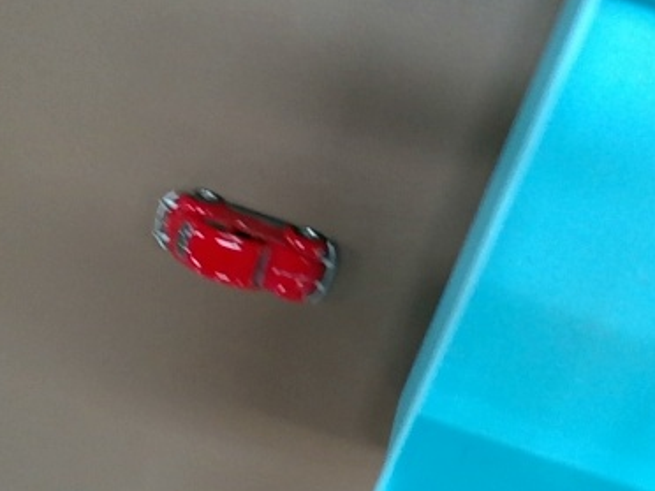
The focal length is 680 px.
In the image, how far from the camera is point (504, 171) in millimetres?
360

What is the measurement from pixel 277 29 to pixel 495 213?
0.175 metres

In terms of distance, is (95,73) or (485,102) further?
(95,73)

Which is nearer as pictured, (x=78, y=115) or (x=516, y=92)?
(x=516, y=92)

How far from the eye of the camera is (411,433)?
46.4 cm

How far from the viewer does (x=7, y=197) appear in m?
0.471

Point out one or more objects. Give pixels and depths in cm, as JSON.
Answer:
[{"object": "blue box", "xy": [479, 375], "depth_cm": 46.8}]

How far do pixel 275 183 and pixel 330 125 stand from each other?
5.2 cm

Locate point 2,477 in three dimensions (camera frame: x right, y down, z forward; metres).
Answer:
(-0.272, 0.195, 0.566)

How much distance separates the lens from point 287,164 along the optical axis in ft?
1.429

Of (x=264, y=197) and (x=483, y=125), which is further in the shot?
(x=264, y=197)

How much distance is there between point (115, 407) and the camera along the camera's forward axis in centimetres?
52.3

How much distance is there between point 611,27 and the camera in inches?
14.91

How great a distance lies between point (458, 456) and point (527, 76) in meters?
0.251

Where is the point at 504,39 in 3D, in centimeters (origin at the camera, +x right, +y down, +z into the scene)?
(10.1, -11.7, 39.0)

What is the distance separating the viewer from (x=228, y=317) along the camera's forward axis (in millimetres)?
481

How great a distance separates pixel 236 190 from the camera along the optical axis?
1.467ft

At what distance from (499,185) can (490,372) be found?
0.159 m
